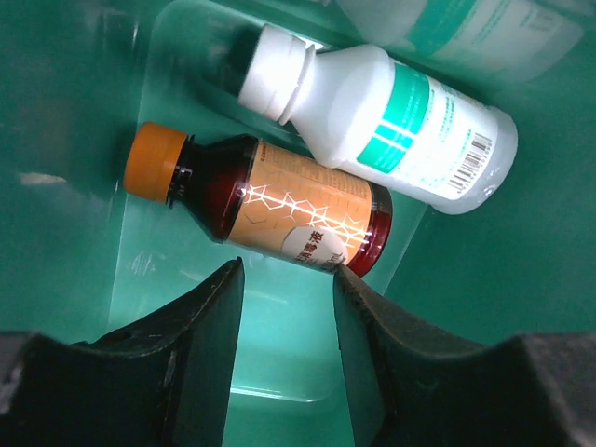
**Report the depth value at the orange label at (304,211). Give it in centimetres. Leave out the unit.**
13.3

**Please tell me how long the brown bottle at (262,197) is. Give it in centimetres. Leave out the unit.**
9.9

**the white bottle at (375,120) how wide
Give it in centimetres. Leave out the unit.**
4.1

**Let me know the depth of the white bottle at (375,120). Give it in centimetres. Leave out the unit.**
11.9

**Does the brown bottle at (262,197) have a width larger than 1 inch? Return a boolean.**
True

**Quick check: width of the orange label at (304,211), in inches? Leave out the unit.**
1.9

